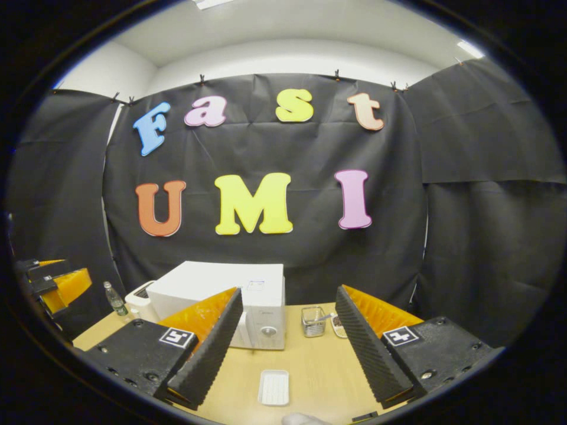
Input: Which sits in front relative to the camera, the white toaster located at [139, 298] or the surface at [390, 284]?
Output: white toaster located at [139, 298]
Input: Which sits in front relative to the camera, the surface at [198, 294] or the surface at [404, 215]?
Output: surface at [198, 294]
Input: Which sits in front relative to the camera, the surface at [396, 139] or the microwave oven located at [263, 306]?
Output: microwave oven located at [263, 306]
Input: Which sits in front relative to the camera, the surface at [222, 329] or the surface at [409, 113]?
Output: surface at [222, 329]
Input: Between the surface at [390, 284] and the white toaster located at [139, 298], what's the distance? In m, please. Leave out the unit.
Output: 1.193
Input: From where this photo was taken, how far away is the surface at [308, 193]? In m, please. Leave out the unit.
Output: 0.887
